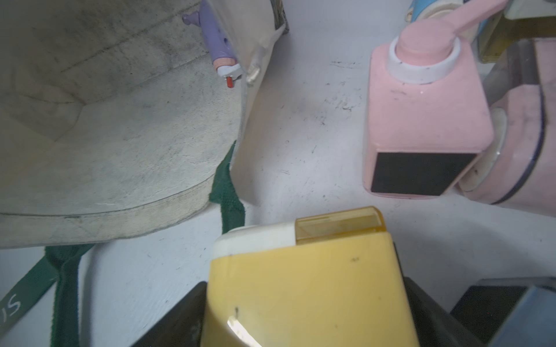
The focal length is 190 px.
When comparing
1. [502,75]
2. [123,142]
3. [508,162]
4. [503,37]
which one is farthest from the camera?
[123,142]

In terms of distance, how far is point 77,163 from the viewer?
0.238m

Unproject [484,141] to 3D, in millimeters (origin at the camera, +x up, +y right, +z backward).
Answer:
(15, 93, -90)

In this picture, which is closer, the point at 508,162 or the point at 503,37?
the point at 508,162

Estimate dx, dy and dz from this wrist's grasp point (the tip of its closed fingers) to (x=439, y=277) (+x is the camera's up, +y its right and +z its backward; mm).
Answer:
(-7, 90, -23)

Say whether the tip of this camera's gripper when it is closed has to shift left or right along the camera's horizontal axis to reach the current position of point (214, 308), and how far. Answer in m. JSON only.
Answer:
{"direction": "left", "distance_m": 0.033}

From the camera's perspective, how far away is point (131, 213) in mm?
189

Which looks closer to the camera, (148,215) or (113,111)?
(148,215)

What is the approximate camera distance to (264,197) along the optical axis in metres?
0.169

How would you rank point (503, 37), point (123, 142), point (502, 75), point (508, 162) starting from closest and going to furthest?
point (508, 162), point (502, 75), point (503, 37), point (123, 142)

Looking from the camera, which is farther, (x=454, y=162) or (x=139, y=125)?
(x=139, y=125)

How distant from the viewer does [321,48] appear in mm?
242

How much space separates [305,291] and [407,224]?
9.9 centimetres

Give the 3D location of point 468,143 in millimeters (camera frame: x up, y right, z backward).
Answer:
(14, 87, -91)

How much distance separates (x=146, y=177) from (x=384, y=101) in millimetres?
226

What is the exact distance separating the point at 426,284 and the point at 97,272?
258 mm

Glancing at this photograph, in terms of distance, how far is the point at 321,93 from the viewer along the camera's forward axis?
0.683 feet

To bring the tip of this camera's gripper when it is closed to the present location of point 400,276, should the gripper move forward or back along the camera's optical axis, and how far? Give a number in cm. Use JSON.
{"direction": "back", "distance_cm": 2.0}

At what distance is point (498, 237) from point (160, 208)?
259 mm

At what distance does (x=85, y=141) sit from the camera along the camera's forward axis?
25.7 cm

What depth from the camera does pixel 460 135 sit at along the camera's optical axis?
0.093 metres

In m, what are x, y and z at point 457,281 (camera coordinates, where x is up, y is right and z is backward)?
(-0.058, 0.104, -0.115)

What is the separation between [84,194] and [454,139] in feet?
1.063

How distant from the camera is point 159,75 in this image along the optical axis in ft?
0.944

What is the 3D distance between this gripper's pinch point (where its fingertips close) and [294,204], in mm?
72

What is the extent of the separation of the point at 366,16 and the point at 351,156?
7.90 inches

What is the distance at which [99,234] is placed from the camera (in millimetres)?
182
